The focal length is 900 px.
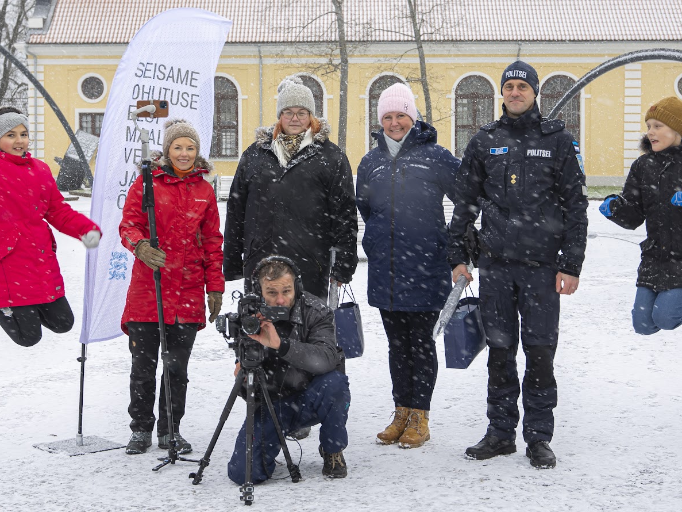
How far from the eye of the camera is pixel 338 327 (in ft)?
17.1

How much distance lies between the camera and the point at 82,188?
106ft

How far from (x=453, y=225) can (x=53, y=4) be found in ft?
112

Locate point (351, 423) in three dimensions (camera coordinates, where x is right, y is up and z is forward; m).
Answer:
(0.07, -1.02, 5.47)

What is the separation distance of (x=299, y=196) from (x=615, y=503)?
2315mm

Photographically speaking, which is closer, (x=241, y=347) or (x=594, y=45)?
(x=241, y=347)

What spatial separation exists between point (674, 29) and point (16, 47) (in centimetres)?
2595

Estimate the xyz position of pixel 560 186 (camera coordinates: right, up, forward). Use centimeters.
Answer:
(116, 37, 474)

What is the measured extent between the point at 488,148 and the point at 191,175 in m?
1.65

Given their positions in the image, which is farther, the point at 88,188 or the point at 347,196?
the point at 88,188

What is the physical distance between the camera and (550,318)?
187 inches

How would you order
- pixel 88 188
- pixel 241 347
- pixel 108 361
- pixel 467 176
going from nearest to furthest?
pixel 241 347
pixel 467 176
pixel 108 361
pixel 88 188

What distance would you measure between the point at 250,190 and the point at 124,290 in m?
1.07

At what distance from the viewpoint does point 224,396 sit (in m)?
6.07

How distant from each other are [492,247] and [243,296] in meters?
1.42

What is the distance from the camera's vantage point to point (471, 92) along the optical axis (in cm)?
3533

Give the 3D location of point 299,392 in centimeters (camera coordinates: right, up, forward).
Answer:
(-21, -69, 450)

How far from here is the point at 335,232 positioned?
522 centimetres

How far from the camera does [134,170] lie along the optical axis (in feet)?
18.0

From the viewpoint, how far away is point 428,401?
5.18m

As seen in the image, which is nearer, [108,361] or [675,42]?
[108,361]

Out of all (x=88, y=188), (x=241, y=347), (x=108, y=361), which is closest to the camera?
(x=241, y=347)

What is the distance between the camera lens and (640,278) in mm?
5230
